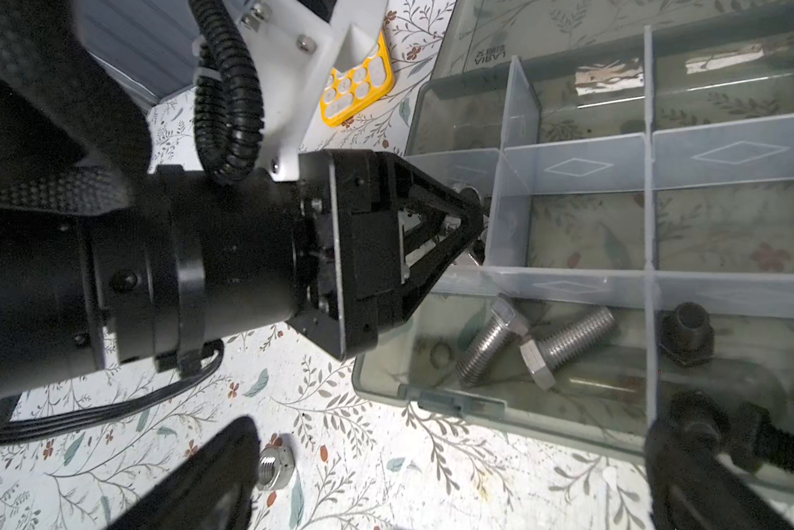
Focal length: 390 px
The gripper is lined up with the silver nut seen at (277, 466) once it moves 4 in to the left and 7 in down.
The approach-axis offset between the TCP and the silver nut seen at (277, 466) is 4 in.
